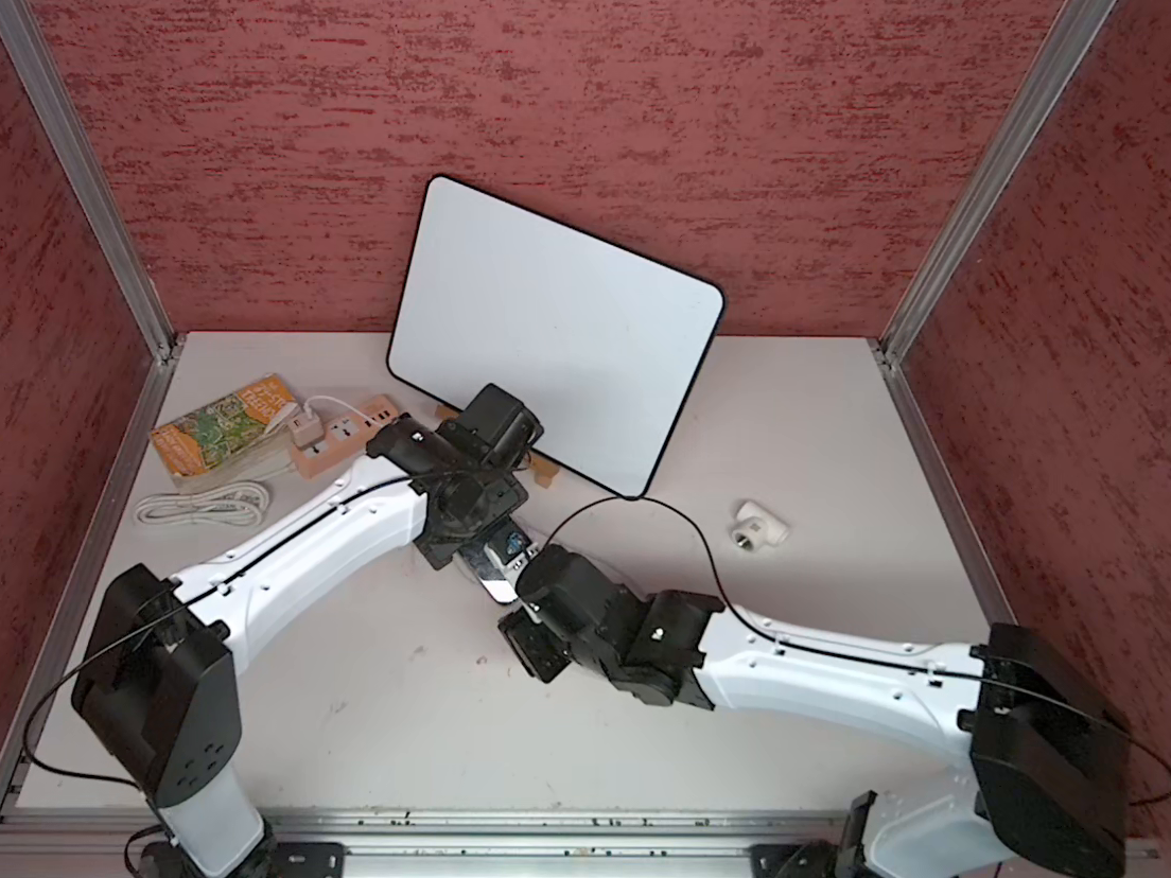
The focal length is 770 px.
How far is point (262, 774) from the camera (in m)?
0.832
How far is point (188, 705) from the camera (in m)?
0.430
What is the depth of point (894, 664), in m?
0.487
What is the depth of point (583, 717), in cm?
85.9
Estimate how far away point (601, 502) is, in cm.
74.0
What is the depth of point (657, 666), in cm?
57.7
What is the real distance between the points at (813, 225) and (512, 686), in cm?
76.2
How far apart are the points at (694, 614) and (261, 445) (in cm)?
67.0
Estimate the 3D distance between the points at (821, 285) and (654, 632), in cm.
79.8
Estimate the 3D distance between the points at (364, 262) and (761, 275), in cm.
60.4
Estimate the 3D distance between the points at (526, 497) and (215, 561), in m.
0.365
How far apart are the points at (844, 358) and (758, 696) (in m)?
0.836
